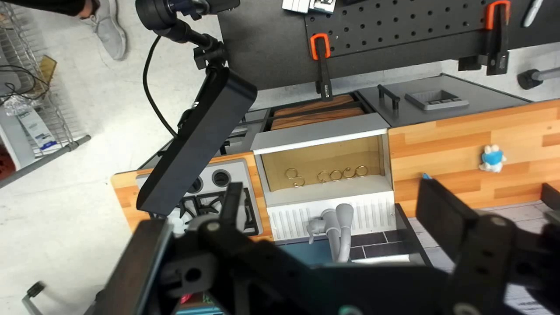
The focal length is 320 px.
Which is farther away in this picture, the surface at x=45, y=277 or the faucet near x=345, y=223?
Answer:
the surface at x=45, y=277
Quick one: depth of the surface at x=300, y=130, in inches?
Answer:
37 in
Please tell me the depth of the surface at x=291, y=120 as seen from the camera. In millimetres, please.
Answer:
1114 mm
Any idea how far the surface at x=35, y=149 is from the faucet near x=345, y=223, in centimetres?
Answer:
134 cm
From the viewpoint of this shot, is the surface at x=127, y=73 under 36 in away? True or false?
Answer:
false
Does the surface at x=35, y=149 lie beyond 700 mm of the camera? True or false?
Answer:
true
